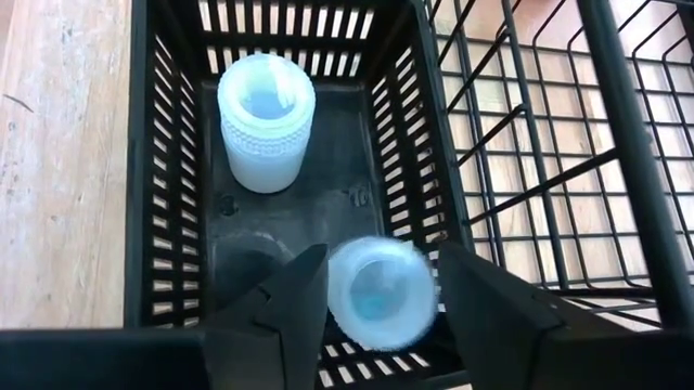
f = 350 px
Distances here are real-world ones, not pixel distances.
The estimated distance from the point at [93, 35] to the point at [65, 293] is 0.121m.
From the viewpoint of this photo, the held vial located at [378, 301] is 0.103m away.
The binned vial located at [266, 122] lies at roughly 0.115m from the camera.
The small black bin located at [174, 163] lies at a distance from the held vial located at [378, 301] of about 0.091m.
For the point at [521, 210] versus the small black bin located at [174, 163], the deeper object is the point at [521, 210].
The point at [164, 194] sits 0.123m from the camera.
Of the point at [65, 293] and the point at [93, 35], the one farther from the camera is the point at [93, 35].
